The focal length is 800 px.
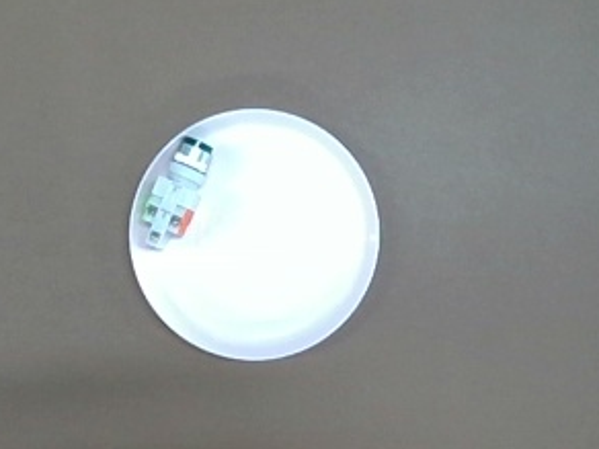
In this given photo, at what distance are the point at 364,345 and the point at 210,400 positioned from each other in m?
0.125

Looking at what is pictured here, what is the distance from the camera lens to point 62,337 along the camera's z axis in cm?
59.7

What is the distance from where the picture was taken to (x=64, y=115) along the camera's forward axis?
603 mm

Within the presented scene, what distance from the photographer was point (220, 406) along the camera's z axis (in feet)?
1.962

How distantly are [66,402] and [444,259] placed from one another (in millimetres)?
309

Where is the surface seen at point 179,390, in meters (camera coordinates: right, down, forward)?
(-0.092, 0.128, 0.598)

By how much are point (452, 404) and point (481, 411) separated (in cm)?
2.2

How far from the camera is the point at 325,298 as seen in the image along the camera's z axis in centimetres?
59.9

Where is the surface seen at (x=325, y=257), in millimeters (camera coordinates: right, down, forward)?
(19, 26, 599)

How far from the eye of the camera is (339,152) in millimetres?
593

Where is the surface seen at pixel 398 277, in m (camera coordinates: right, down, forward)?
(0.075, 0.042, 0.604)

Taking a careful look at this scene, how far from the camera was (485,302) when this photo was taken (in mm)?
605

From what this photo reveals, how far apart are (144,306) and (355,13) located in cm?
26.9

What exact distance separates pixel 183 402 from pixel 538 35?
0.381 metres

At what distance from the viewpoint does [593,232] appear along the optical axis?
1.997 ft

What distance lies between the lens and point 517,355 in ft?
1.983

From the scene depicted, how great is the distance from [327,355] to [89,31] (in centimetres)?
30.2

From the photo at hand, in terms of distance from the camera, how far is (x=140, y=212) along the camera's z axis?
58.3cm
